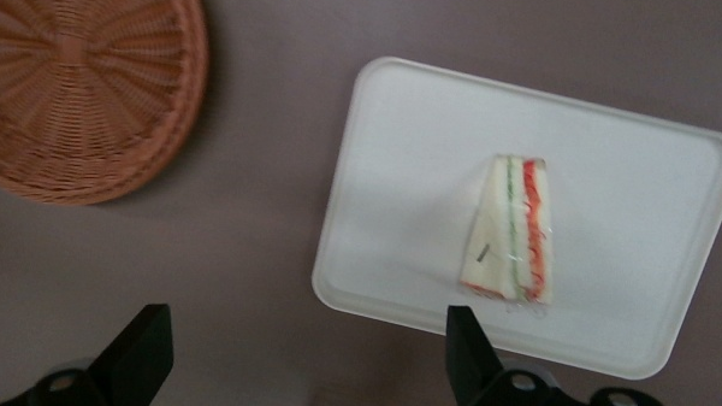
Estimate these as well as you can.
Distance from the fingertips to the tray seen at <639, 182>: 0.423 metres.
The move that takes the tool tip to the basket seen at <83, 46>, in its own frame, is 0.244 metres to the left, 0.115 metres up and 0.315 metres forward.
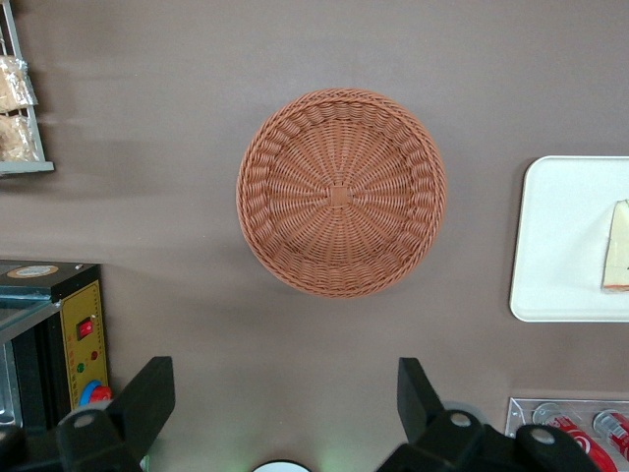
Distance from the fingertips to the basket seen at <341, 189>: 0.430 metres.
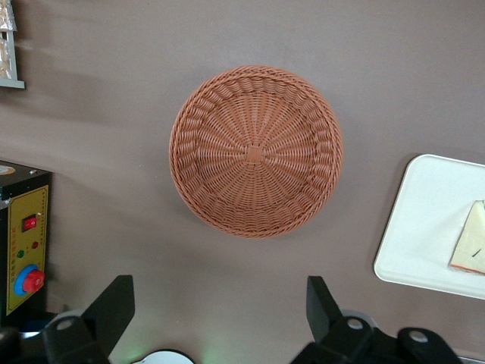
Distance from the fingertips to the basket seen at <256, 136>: 0.392 metres.
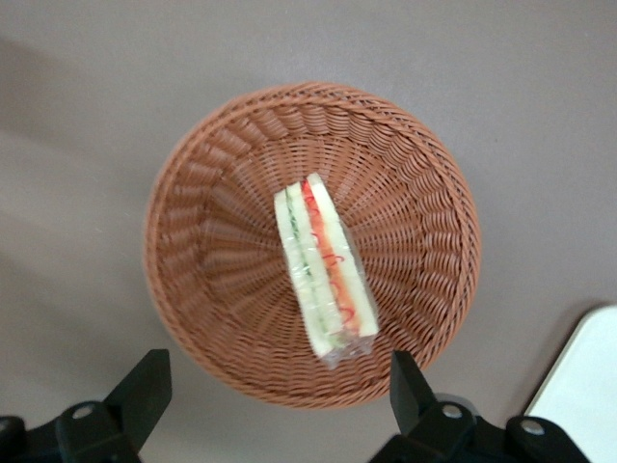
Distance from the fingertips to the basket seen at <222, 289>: 0.229 metres.
